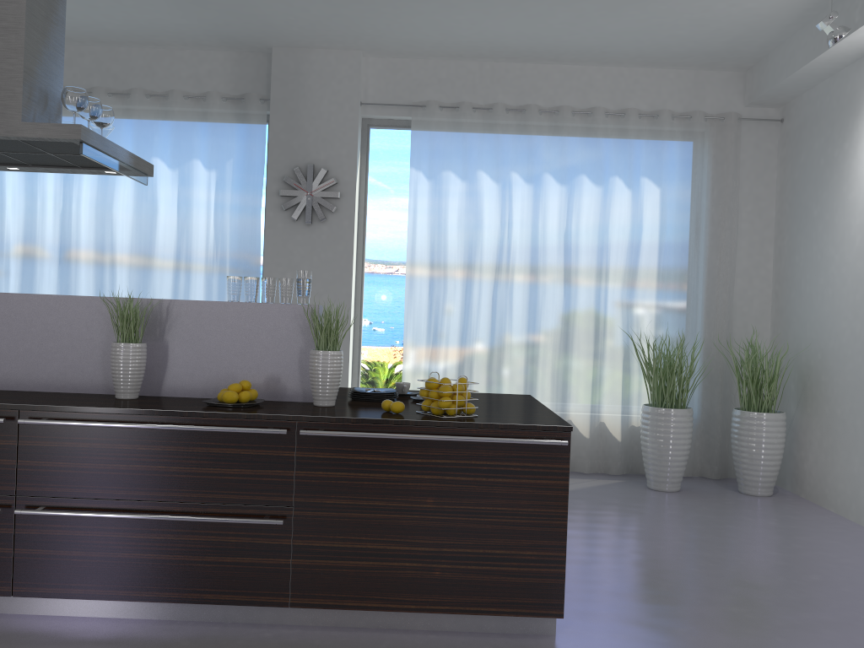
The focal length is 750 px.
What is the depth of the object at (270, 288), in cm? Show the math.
Edge pixels: (269, 277), (269, 303)
True span: about 12.1 cm
Span in pixels = 303 - 277 = 26 px
Depth = focal length * true span / span in pixels = 750 * 12.1 / 26 = 349.0 cm
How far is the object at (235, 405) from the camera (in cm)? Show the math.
Edge pixels: (203, 401), (265, 401)
True span: about 26.5 cm
Span in pixels = 265 - 203 = 62 px
Depth = focal length * true span / span in pixels = 750 * 26.5 / 62 = 320.6 cm
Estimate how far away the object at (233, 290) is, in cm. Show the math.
Edge pixels: (234, 275), (234, 301)
True span: about 12.2 cm
Span in pixels = 301 - 275 = 26 px
Depth = focal length * true span / span in pixels = 750 * 12.2 / 26 = 351.9 cm
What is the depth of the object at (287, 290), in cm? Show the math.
Edge pixels: (287, 277), (284, 303)
True span: about 12.0 cm
Span in pixels = sqrt((287 - 284)^2 + (303 - 277)^2) = 26 px
Depth = focal length * true span / span in pixels = 750 * 12.0 / 26 = 346.2 cm
